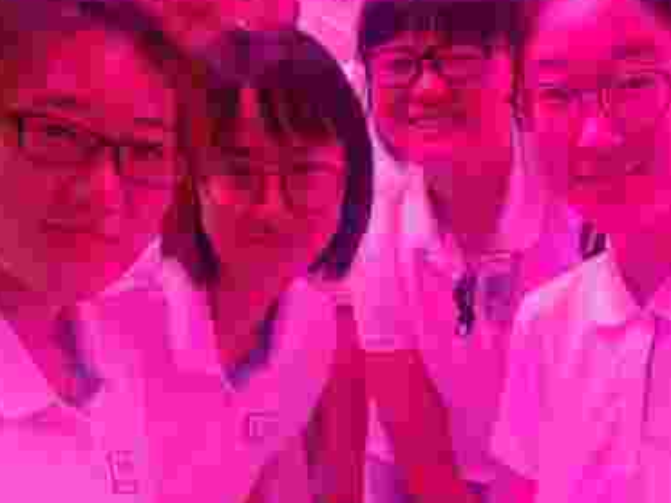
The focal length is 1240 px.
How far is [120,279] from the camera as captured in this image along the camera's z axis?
939 millimetres

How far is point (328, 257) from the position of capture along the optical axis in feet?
3.39

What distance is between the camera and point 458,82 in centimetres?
99

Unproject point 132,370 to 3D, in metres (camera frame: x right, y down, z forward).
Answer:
(-0.16, 0.09, 1.00)

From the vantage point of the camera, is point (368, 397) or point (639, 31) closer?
point (639, 31)

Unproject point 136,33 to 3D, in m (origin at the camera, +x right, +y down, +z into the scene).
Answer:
(-0.14, -0.15, 0.85)

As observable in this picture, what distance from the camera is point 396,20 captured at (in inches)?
38.7

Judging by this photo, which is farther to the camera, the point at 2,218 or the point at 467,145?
the point at 467,145

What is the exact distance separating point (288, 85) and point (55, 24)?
0.63ft

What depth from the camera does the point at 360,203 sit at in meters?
1.01

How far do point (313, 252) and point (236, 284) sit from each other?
2.7 inches

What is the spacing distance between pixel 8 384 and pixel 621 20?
20.2 inches

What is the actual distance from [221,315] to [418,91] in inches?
9.6

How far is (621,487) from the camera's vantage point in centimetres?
100

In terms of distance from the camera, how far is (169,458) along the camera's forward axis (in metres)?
1.04

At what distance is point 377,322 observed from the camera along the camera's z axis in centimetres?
110

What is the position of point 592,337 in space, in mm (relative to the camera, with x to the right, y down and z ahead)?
(209, 68, 1026)

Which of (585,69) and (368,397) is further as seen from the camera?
(368,397)

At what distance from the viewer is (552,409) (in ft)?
3.45

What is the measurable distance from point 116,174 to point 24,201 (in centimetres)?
7

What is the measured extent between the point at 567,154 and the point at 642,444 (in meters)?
0.25
